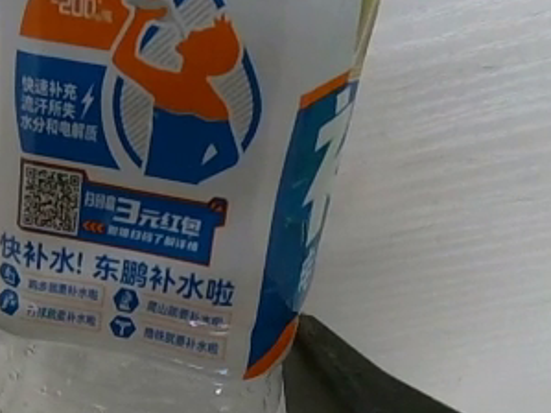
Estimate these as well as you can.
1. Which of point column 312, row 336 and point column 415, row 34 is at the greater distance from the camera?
Out of point column 312, row 336 and point column 415, row 34, the one further from the camera is point column 415, row 34.
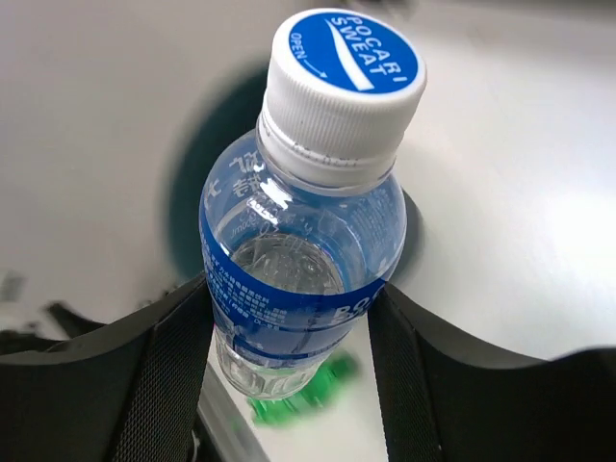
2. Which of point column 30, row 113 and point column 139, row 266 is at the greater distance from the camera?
Out of point column 30, row 113 and point column 139, row 266, the one further from the camera is point column 139, row 266.
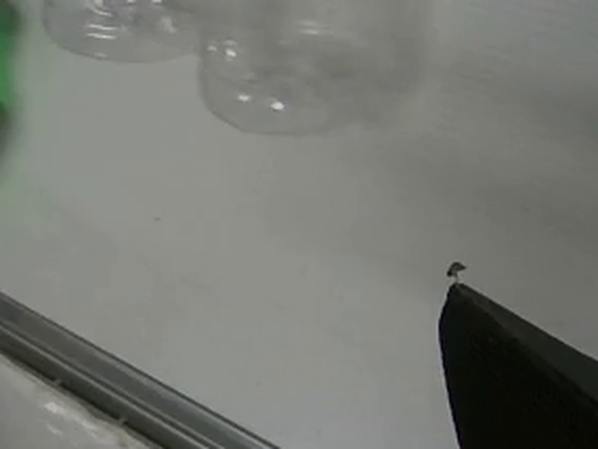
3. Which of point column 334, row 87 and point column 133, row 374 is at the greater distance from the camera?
Out of point column 334, row 87 and point column 133, row 374, the one further from the camera is point column 133, row 374.
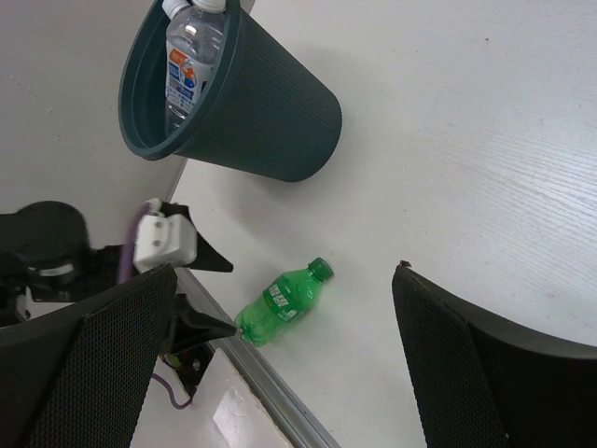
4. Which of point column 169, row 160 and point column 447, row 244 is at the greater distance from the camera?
Out of point column 169, row 160 and point column 447, row 244, the one further from the camera is point column 169, row 160.
